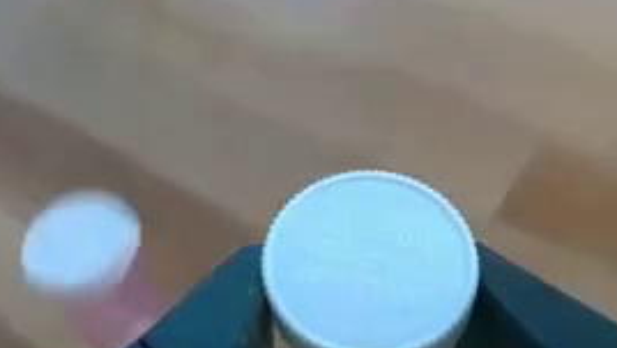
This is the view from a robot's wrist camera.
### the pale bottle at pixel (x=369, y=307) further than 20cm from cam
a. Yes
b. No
b.

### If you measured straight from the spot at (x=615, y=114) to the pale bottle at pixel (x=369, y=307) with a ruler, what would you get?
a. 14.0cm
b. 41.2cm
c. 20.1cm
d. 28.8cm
c.

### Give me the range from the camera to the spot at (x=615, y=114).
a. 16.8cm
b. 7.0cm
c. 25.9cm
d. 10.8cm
c.

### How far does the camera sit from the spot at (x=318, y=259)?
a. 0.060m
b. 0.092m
b.

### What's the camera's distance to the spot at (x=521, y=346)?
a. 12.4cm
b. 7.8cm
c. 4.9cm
b.

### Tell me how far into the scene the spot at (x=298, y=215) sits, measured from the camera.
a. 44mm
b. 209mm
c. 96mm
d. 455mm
c.

